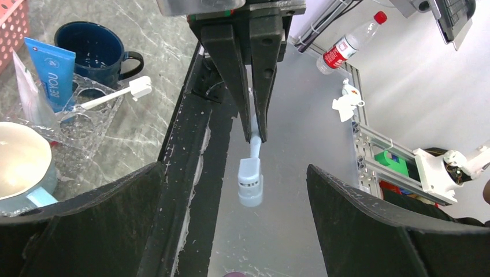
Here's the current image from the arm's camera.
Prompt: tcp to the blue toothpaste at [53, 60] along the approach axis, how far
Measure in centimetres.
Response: 16.4 cm

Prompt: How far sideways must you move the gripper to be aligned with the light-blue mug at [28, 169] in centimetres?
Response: left 25.2 cm

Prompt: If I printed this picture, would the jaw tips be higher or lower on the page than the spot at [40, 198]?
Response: higher

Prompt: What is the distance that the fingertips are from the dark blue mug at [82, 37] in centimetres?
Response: 39.2 cm

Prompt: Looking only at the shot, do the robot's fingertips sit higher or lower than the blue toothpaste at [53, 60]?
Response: lower

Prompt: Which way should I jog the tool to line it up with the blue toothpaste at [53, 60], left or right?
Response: left

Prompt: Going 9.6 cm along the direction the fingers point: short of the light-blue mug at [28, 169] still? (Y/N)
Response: N

